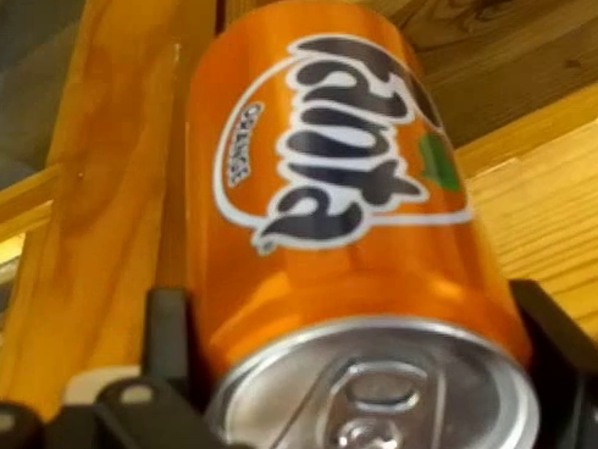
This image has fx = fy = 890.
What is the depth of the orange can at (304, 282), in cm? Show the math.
True size ~ 5.3 cm
Endpoints: (193, 326), (475, 217)
Size in pixels = sqrt((475 - 193)**2 + (326 - 217)**2) = 302 px
Depth = focal length * true size / size in pixels = 890 * 5.3 / 302 = 15.6 cm
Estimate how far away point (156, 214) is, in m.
0.28
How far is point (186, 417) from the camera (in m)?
0.12
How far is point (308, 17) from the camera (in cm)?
19.4
